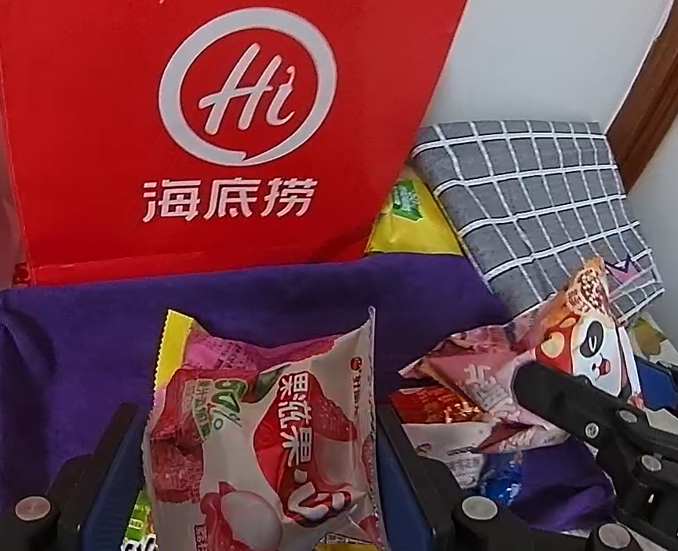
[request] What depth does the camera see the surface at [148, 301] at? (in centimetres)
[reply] around 26.2 centimetres
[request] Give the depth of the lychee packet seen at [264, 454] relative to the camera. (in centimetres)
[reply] around 10.0 centimetres
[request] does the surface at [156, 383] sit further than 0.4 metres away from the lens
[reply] no
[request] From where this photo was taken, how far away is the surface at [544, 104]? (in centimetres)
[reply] around 48.6 centimetres
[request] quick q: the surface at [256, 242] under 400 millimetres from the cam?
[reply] yes
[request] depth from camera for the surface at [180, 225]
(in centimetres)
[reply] around 25.1 centimetres
